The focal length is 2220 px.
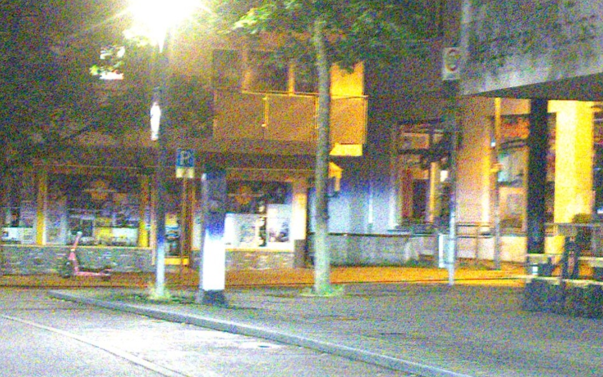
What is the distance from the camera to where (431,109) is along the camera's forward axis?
6463cm

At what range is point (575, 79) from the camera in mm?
31346

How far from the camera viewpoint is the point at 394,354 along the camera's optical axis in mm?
20469

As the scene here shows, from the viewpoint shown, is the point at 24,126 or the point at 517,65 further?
the point at 24,126

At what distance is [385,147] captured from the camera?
66.9 meters

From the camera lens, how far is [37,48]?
45.1 metres

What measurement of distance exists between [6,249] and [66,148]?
4.73m

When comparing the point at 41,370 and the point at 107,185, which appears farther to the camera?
the point at 107,185

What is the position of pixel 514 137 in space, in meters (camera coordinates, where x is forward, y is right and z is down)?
(61.47, 5.88, -1.39)

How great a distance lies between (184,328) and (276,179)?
2809 centimetres

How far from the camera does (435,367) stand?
1890 cm

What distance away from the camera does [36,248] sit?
53297mm

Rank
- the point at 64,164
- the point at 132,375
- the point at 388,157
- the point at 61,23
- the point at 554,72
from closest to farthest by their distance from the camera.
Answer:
the point at 132,375
the point at 554,72
the point at 61,23
the point at 64,164
the point at 388,157

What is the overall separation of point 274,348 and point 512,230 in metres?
38.4

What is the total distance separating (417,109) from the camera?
6538 centimetres

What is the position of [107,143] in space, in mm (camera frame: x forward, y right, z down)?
(53036, -4637, -1063)

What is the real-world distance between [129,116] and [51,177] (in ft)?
20.1

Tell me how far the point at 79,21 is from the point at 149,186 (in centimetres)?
1242

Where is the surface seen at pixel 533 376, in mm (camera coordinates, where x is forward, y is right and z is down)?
(17852, 1862, 1503)

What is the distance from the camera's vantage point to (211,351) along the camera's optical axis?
2245cm

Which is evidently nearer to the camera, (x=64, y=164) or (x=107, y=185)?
(x=64, y=164)

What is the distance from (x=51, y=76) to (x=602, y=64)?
17977mm

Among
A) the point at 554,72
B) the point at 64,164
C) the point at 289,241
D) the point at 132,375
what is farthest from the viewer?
the point at 289,241
